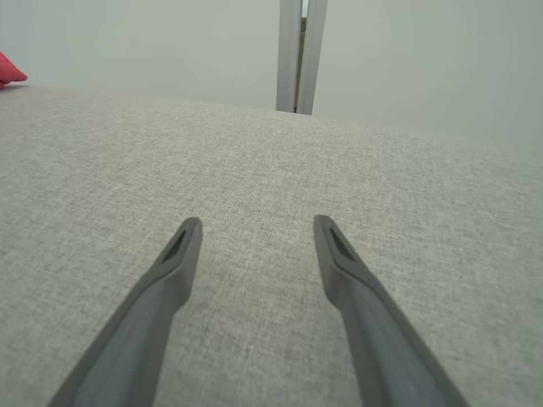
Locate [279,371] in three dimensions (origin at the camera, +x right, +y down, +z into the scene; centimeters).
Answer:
(0.2, 5.2, 8.6)

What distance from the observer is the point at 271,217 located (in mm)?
137

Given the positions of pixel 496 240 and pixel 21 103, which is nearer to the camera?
pixel 496 240

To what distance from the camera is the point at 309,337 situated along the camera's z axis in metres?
0.09

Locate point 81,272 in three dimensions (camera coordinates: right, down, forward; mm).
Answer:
(-78, 28, 107)

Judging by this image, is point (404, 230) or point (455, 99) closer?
point (404, 230)

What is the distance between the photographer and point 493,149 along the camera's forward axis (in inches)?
8.49

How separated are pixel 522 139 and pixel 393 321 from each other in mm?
607

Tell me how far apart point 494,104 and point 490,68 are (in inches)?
2.44

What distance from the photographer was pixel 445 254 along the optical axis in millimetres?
127

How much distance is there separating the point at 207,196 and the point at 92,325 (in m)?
0.08

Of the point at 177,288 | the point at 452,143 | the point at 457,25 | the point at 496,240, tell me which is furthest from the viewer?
the point at 457,25

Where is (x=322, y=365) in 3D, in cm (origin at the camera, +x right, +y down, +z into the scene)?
(1.6, 5.1, 8.8)

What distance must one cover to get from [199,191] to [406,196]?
0.11 metres

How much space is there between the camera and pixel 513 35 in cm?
41.9

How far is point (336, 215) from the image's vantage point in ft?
0.46

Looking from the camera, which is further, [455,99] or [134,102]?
[455,99]

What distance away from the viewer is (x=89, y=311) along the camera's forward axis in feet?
0.31

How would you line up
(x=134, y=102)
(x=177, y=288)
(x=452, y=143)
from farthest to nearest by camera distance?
(x=134, y=102)
(x=452, y=143)
(x=177, y=288)

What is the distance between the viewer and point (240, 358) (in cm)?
8.7

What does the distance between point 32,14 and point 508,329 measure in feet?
3.27

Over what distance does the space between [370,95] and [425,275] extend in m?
0.49

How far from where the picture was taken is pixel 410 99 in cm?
51.4
